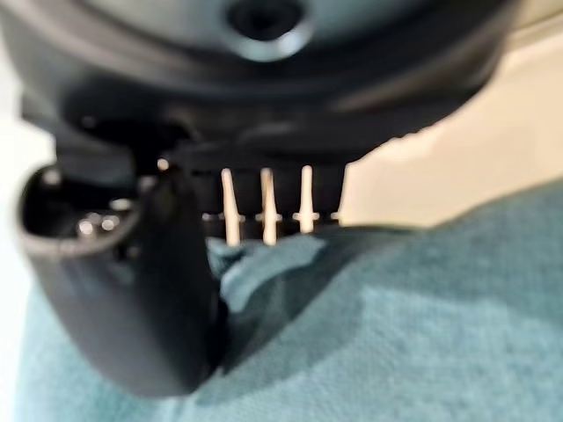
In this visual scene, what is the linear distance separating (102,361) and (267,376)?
0.05m

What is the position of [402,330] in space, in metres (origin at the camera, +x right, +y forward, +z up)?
(0.038, 0.084, -0.035)

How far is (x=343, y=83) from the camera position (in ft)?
0.16

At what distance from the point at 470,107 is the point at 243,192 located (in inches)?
11.72

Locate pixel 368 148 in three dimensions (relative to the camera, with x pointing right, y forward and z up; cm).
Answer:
(2.2, 6.7, 1.8)

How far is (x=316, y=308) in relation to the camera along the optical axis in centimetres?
9.8

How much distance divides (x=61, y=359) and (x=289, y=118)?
0.10 m

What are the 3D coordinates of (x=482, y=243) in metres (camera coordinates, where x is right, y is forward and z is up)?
(0.066, 0.087, -0.007)

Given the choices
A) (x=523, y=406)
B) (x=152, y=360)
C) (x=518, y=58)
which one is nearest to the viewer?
(x=523, y=406)

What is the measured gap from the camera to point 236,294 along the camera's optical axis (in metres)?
0.11

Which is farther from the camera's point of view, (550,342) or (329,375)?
(329,375)

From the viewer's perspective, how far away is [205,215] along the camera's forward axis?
141 mm

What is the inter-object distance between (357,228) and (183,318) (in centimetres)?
7.6

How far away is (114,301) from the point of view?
0.230 ft

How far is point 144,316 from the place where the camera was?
0.248ft

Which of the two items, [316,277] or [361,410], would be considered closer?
[361,410]

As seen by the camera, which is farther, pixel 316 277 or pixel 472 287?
pixel 316 277

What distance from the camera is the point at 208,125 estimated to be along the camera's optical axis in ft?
0.19

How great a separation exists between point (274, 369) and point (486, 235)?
0.279ft

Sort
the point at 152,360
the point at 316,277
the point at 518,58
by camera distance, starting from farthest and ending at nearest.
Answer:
the point at 518,58
the point at 316,277
the point at 152,360

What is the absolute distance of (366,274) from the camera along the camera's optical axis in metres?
0.10

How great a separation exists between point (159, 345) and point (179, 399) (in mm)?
32

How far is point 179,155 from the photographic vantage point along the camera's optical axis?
2.85 inches
